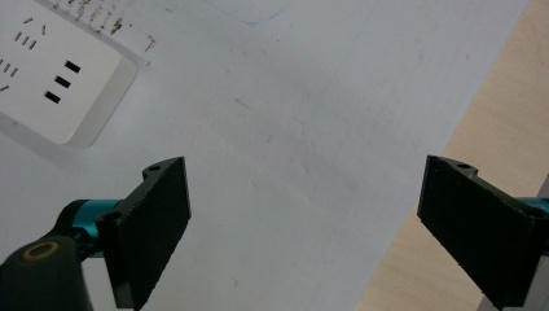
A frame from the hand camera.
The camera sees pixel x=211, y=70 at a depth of 24.9 centimeters.
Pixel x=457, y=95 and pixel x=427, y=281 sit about 17.4 centimeters from each other.
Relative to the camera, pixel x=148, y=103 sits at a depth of 24.6 centimeters.
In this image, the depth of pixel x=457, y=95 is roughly 26.0 centimeters.
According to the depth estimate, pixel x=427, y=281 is 25.4 centimeters from the camera.
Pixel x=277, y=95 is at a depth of 25.1 centimeters.
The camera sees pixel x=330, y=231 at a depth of 24.8 centimeters.
